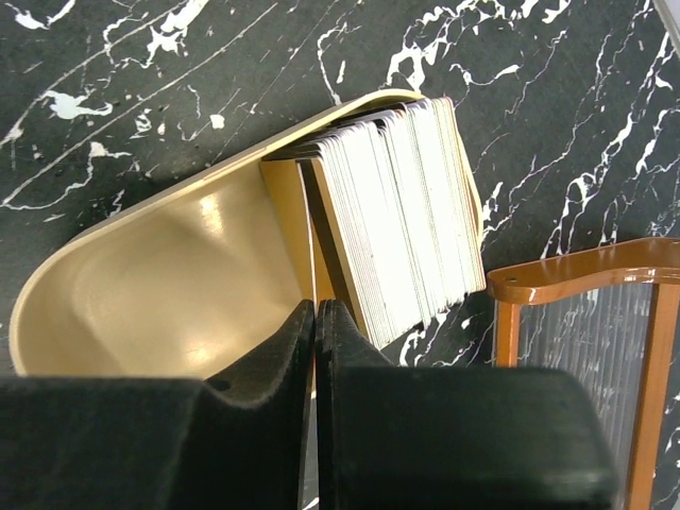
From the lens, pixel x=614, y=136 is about 29.5 cm away.
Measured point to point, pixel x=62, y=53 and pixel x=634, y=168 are 36.1 cm apart.
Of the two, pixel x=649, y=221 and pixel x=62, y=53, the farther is pixel x=649, y=221.
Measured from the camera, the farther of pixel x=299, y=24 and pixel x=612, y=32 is pixel x=612, y=32.
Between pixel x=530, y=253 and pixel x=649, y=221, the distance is 13.4 cm.
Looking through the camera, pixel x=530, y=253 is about 28.2 cm away.
